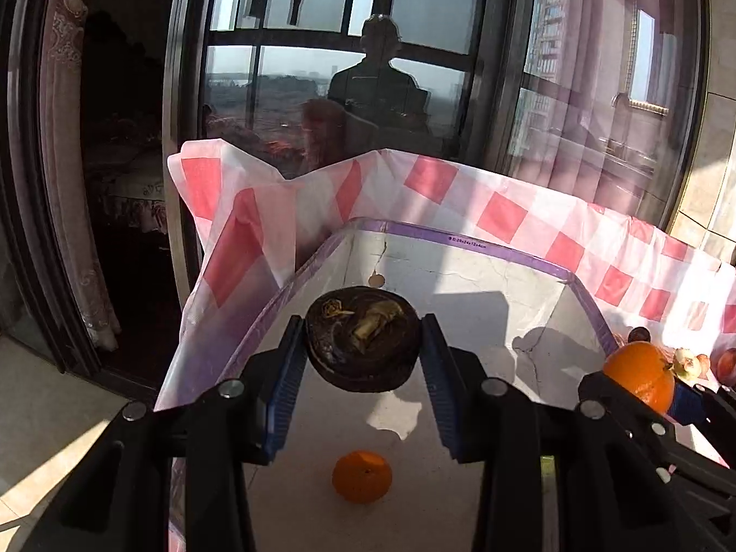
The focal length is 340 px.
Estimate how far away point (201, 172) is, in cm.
23.6
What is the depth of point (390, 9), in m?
0.464
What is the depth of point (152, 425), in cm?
6.1
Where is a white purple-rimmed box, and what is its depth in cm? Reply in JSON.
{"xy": [476, 246], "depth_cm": 33.3}
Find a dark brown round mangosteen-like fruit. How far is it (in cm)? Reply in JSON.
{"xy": [364, 339], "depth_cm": 10.4}
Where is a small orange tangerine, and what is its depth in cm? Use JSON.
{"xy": [362, 477], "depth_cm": 18.8}
